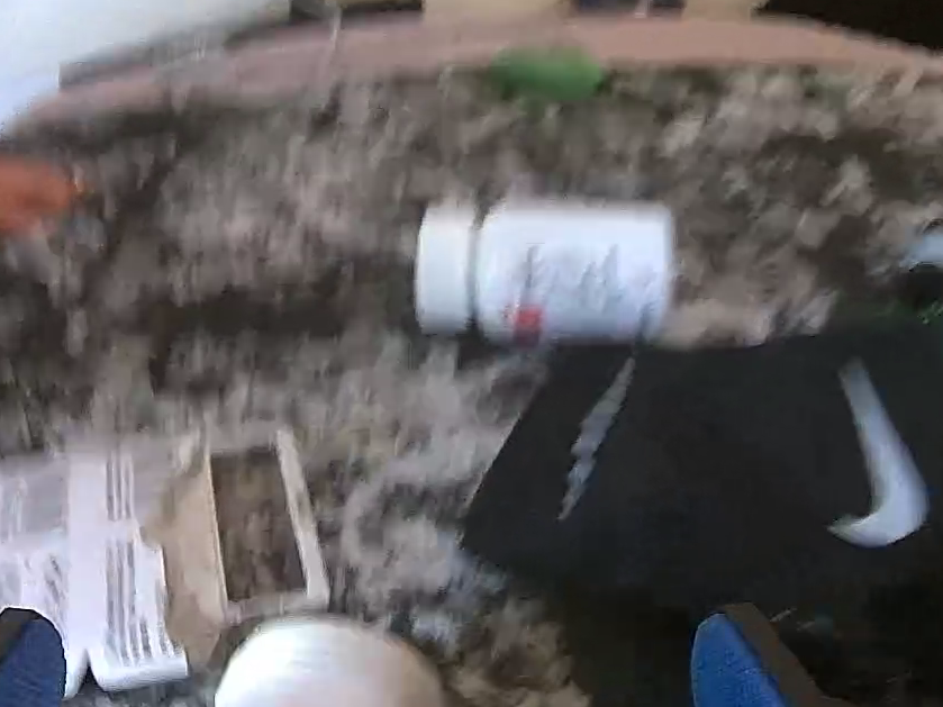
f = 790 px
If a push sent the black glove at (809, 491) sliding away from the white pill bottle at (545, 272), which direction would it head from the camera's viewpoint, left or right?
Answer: Right.
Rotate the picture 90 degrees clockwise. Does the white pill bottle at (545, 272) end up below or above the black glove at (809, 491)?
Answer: Above.
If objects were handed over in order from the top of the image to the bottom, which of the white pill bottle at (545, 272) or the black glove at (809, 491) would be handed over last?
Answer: The black glove.
